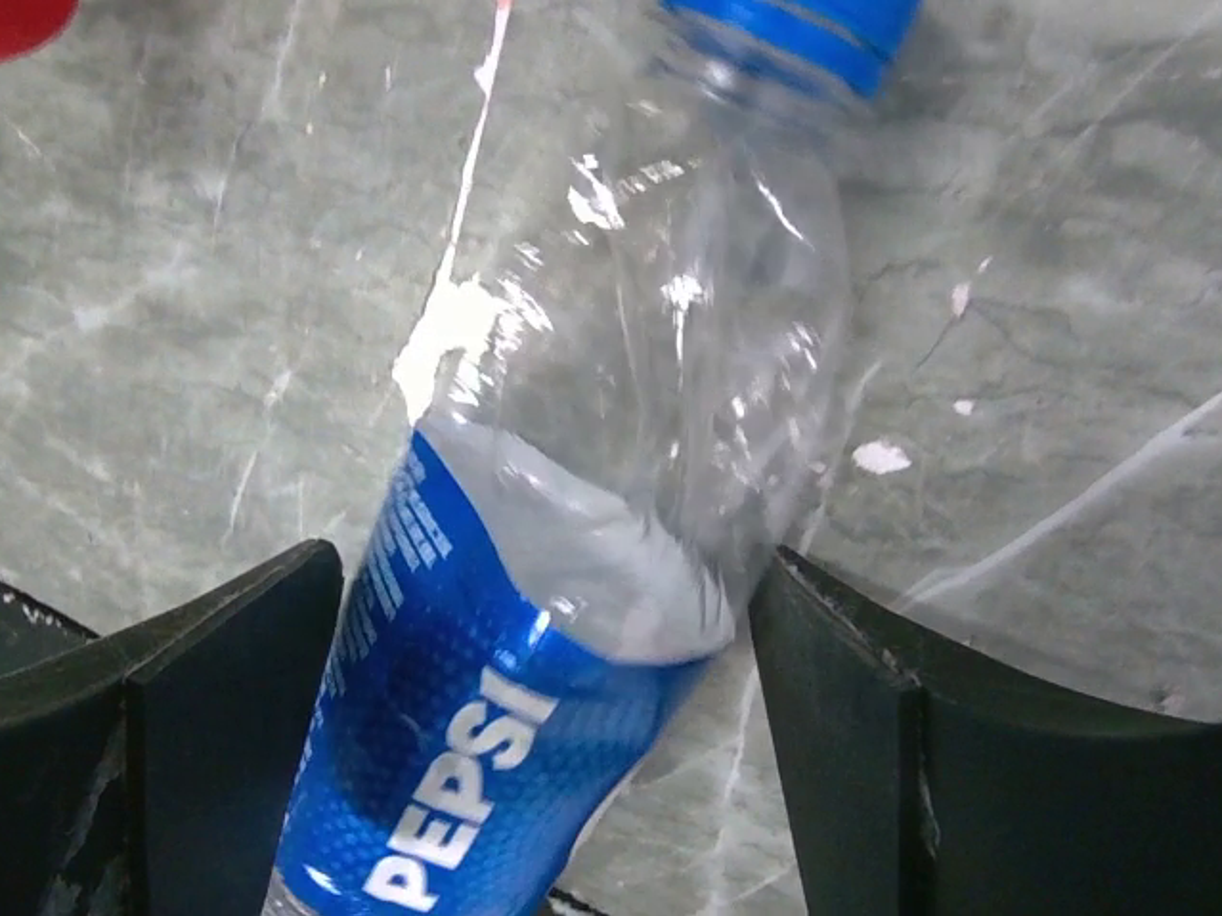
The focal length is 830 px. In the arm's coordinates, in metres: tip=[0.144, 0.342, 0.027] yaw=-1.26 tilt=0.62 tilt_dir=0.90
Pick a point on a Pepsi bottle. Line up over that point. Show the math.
Pepsi bottle: pixel (515, 727)
Where the gripper would land: (543, 559)
Error right in the picture ≈ 0.011 m, after correcting for the viewing angle (in raw pixels, the point is left of the landing spot)
Error up in the picture ≈ -0.009 m
Picture right, in the arm's axes = (cos(yaw), sin(yaw)) = (cos(-1.26), sin(-1.26)) = (0.306, -0.952)
Picture up, in the arm's axes = (-sin(yaw), cos(yaw)) = (0.952, 0.306)
Move = error right × picture right + error up × picture up = 0.011 × (0.306, -0.952) + (-0.009) × (0.952, 0.306) = (-0.005, -0.013) m
Goal = tip + move = (0.144, 0.342) + (-0.005, -0.013) = (0.139, 0.329) m
Length of the move = √((-0.005)² + (-0.013)²) = 0.014 m
Lined up to begin with (within 0.02 m)? 0.014 < 0.02, so yes
